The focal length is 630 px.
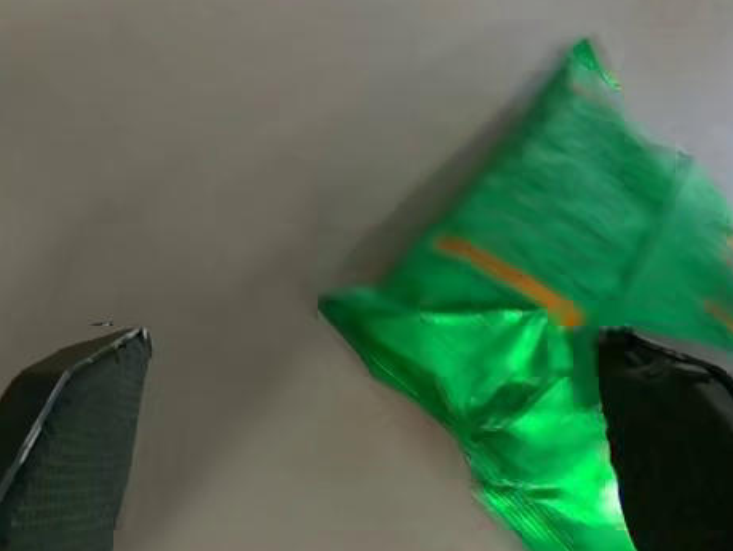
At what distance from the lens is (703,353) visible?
0.267ft

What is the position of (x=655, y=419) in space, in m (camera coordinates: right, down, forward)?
(0.037, 0.019, 0.084)

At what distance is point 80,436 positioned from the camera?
7.1 cm

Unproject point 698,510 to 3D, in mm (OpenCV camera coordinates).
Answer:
(38, 27, 75)

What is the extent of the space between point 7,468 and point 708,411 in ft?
0.249

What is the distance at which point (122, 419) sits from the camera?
0.283ft

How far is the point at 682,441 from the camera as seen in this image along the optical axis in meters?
0.078

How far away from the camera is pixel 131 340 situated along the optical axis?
9.2 centimetres

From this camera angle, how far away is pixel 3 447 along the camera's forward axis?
0.197 feet

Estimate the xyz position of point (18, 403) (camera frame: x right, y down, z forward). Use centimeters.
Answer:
(-3.9, 1.4, 6.7)

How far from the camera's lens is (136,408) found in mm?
95

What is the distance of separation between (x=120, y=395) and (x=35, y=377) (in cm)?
1.7

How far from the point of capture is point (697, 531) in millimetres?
75

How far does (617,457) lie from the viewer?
3.73 inches
